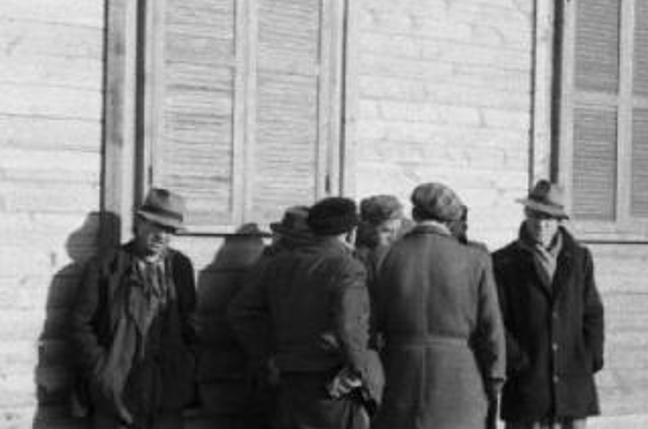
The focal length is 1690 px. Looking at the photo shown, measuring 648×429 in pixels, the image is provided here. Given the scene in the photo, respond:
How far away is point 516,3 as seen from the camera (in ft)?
36.3

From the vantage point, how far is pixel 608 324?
461 inches

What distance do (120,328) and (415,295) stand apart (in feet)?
4.86

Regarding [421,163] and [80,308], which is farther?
[421,163]

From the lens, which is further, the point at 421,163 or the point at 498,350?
the point at 421,163

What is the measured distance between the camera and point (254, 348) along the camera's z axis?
28.5 ft

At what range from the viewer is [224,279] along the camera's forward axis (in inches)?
366

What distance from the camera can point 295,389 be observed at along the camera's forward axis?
27.1ft

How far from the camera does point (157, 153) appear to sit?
8970 millimetres

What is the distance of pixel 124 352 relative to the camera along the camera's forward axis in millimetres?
8469

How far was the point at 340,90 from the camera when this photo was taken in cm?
987

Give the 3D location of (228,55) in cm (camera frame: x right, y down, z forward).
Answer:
(-52, -87, 931)

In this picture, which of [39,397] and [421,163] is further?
[421,163]

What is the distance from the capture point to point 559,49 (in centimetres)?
1141

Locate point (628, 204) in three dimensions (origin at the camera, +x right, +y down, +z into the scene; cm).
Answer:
(216, -7, 1193)

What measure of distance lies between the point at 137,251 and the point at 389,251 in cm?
127

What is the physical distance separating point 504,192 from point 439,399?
3.00 metres

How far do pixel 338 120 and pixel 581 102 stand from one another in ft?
7.93

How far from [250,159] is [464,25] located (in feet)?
6.67

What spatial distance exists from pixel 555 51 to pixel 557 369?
104 inches

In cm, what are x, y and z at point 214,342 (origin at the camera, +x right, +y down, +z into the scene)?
(-60, 70, 929)
